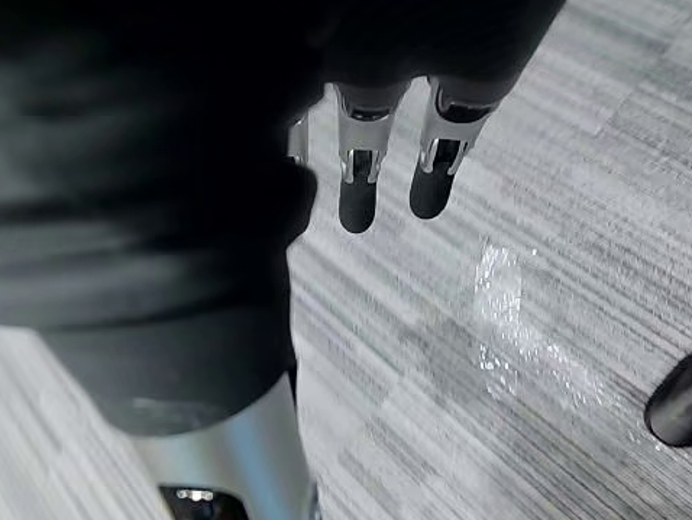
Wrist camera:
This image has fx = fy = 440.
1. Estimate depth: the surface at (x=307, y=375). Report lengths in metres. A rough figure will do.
0.65 m
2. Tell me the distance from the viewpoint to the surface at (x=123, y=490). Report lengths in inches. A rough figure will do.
29 in
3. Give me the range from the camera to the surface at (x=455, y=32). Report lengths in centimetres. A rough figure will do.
7 cm
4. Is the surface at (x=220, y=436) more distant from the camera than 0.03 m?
yes
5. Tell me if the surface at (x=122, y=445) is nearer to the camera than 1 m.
yes
